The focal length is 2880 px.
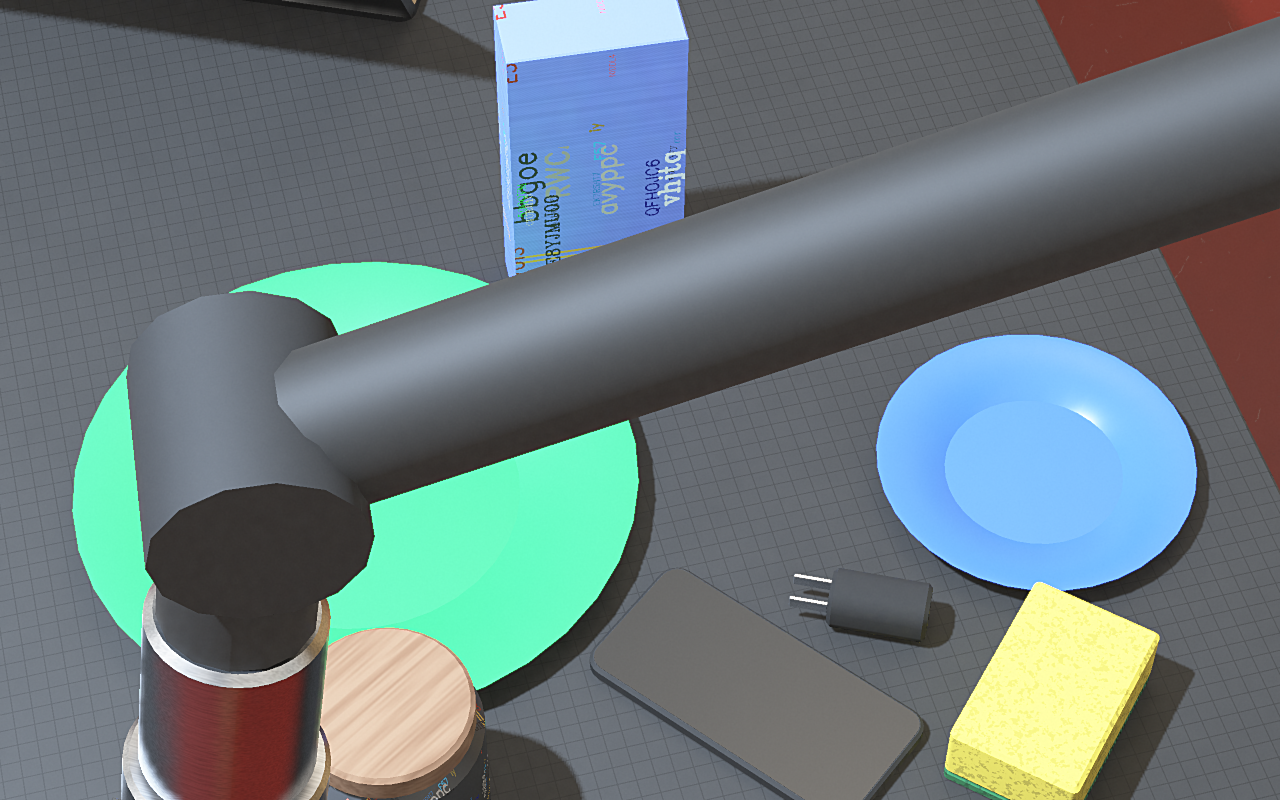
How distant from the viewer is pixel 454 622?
1.335 metres

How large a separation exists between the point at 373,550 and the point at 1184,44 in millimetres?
1703

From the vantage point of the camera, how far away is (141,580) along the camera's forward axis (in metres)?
1.342

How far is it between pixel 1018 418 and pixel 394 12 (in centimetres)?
41.9

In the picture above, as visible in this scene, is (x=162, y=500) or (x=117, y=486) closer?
(x=162, y=500)

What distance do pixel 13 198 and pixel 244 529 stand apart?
726mm

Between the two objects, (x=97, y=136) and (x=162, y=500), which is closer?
(x=162, y=500)

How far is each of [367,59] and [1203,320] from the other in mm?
1279

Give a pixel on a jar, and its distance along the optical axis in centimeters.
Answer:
[402, 720], 119.6 centimeters

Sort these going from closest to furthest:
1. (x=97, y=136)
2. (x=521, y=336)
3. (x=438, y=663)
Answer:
(x=521, y=336)
(x=438, y=663)
(x=97, y=136)

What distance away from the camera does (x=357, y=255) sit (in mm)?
1483

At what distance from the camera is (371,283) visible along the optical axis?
4.759 feet

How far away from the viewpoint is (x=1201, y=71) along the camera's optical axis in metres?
0.782

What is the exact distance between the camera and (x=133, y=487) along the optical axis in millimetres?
1376

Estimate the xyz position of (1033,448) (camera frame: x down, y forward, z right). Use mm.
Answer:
(24, 1404, 192)

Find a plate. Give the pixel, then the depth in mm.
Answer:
[1036, 462], 1399 mm

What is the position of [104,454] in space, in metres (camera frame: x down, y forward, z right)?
(0.026, 1.384, -0.257)

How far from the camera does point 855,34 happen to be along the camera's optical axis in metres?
1.582

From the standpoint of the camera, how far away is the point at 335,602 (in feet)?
4.417
